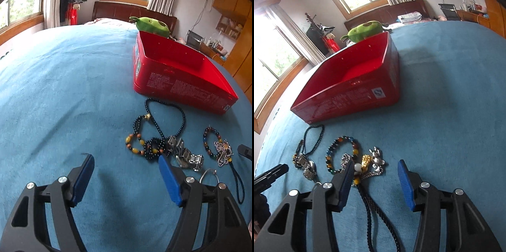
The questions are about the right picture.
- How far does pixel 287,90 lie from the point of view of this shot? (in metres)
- 1.277 m.
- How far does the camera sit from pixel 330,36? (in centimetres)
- 175.8 cm.
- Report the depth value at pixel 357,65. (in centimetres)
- 34.4 cm.
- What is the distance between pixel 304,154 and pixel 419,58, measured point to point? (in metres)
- 0.339 m.
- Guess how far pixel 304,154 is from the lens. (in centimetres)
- 21.5 cm.
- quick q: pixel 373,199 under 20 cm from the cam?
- Yes.
